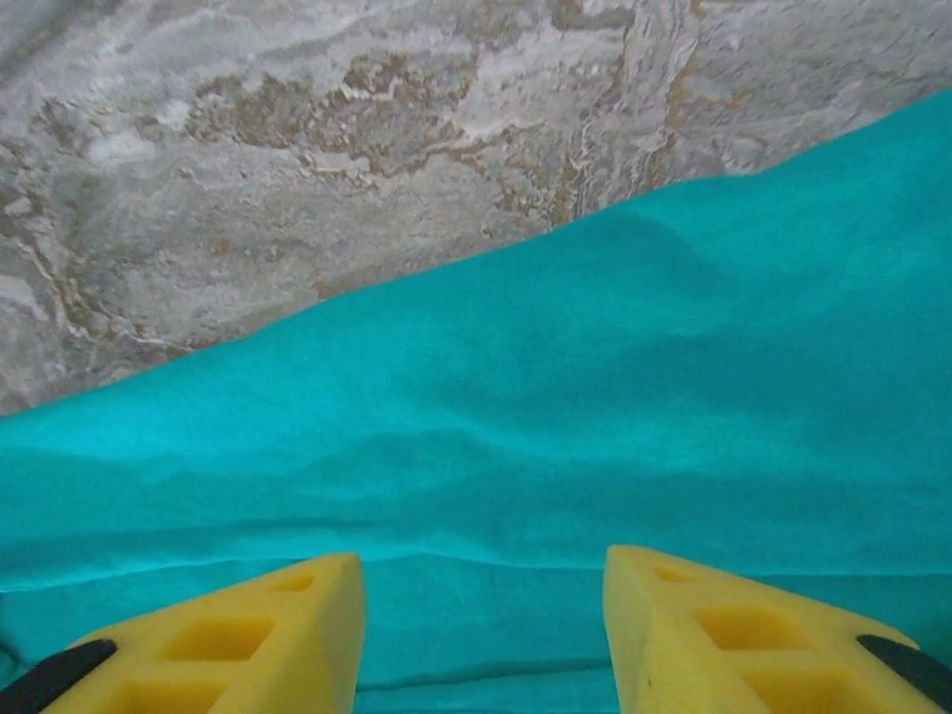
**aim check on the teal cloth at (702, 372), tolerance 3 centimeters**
no

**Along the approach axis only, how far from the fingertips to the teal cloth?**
6.1 centimeters

